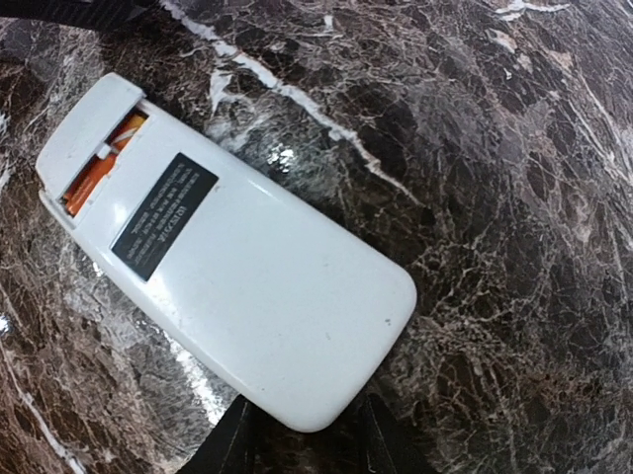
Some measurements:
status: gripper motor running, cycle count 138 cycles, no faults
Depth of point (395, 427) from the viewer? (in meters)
about 0.072m
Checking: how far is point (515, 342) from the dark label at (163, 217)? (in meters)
about 0.121m
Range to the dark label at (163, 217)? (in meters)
about 0.093m
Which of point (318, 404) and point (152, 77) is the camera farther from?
point (152, 77)
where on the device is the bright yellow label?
the label is dark, not yellow; it's near the gap
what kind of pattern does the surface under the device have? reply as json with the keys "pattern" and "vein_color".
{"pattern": "marbled", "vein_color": "white"}
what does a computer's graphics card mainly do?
renders images for the display
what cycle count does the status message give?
the status message gives a count of 138 cycles.
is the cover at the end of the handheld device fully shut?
no, it's partly open with a gap showing what's inside.
